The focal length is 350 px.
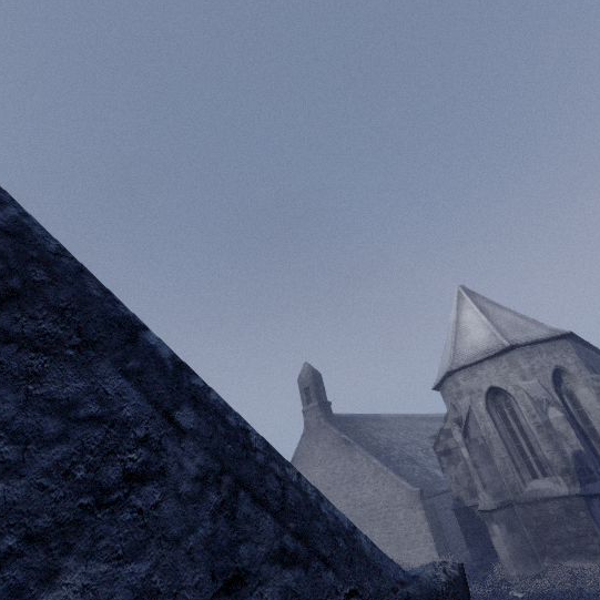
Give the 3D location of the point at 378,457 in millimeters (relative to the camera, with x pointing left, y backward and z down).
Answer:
(-4982, -23441, 9985)

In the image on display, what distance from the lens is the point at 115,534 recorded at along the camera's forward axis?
1.24m

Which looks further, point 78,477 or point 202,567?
point 202,567

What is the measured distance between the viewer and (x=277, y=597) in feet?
4.87

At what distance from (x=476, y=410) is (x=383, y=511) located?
9.63 m

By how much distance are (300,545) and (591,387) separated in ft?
57.5

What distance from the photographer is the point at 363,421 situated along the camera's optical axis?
2925 centimetres

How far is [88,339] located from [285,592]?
4.30 ft

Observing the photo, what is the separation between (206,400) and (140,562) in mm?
651

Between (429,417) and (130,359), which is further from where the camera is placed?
(429,417)

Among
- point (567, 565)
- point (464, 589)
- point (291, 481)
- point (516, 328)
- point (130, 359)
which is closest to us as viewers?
point (130, 359)

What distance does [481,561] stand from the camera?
15.9 meters

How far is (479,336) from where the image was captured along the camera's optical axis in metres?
16.9

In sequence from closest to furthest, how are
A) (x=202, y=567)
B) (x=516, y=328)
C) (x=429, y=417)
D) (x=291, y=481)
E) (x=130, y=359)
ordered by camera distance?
(x=202, y=567), (x=130, y=359), (x=291, y=481), (x=516, y=328), (x=429, y=417)

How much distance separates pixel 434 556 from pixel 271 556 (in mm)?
21786

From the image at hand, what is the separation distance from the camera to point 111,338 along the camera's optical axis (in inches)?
60.8

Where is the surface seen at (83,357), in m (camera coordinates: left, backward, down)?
(0.88, -1.44, 0.23)

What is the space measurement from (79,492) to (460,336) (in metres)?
18.7

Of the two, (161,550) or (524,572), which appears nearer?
(161,550)

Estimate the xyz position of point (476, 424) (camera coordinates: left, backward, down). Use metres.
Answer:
(-7.43, -15.55, 5.21)

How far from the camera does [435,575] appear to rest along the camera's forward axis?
2151 mm

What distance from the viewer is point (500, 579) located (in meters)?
13.3

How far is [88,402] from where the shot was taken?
137 centimetres
